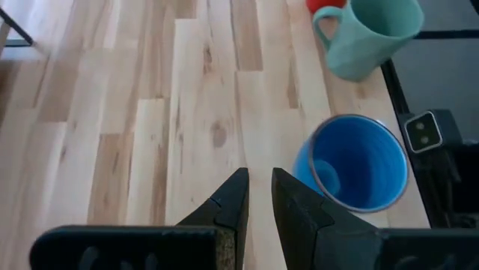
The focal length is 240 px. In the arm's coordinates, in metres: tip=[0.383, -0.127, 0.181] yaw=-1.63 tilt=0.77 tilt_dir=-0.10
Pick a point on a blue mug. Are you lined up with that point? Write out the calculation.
Blue mug: pixel (360, 162)
Going straight down, the gripper lands at: (243, 220)
Error right in the image: about 0.124 m
Error up in the image: about 0.054 m
Image right, in the arm's axes = (cos(yaw), sin(yaw)) = (cos(-1.63), sin(-1.63)) = (-0.059, -0.998)
Image up, in the arm's axes = (-sin(yaw), cos(yaw)) = (0.998, -0.059)
Move = error right * image right + error up * image up = 0.124 * (-0.059, -0.998) + 0.054 * (0.998, -0.059) = (0.047, -0.127) m
New position = tip + move = (0.383, -0.127) + (0.047, -0.127) = (0.430, -0.254) m
Length of the move = sqrt(0.047^2 + (-0.127)^2) = 0.135 m
Lined up (within 0.02 m)? 0.135 >= 0.02, so no
